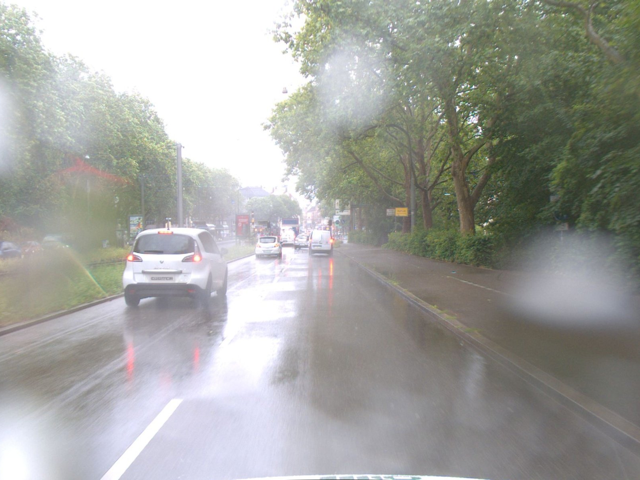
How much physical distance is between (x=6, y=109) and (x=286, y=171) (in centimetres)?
1874

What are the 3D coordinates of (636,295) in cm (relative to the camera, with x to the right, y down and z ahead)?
(697, 116, 1406)

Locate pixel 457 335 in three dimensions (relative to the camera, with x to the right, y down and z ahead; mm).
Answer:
(2253, 1484, 10563)

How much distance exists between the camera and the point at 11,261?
30.4 metres

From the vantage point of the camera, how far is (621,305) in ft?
38.8

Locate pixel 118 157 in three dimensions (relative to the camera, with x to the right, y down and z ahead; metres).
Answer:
(-24.68, -9.64, 79.71)

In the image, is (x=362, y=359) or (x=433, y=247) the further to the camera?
(x=433, y=247)

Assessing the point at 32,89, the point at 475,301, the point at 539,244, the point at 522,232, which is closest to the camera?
the point at 475,301

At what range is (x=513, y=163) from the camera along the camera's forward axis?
2657cm

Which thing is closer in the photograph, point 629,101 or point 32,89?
point 629,101

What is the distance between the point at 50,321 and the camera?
11804 mm

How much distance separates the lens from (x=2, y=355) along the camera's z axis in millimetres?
10641

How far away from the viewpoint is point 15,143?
3758 centimetres

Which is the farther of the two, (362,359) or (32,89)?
(32,89)

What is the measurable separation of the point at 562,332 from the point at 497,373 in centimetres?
258

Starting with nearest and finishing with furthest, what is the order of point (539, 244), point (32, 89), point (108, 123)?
point (539, 244)
point (32, 89)
point (108, 123)

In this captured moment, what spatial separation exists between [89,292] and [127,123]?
209 feet

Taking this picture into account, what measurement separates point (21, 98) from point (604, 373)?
126ft

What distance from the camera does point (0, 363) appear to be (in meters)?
10.4

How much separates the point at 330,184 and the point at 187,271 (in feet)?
178

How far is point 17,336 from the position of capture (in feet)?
34.0

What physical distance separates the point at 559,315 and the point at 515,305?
159 cm

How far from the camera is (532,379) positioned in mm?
6944
